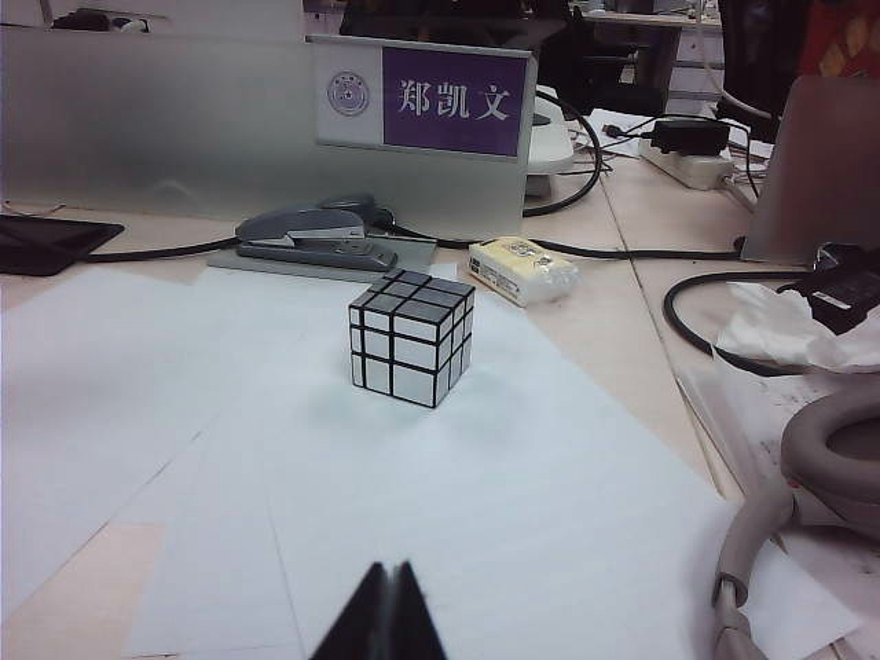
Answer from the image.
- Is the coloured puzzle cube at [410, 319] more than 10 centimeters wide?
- No
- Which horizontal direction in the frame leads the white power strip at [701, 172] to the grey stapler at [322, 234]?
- Left
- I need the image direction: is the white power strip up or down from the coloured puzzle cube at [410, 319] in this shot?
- Up
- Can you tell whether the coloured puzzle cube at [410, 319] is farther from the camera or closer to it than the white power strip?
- Closer
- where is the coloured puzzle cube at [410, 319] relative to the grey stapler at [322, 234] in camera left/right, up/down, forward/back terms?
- 8.4 centimeters right, 7.4 centimeters down, 17.4 centimeters back
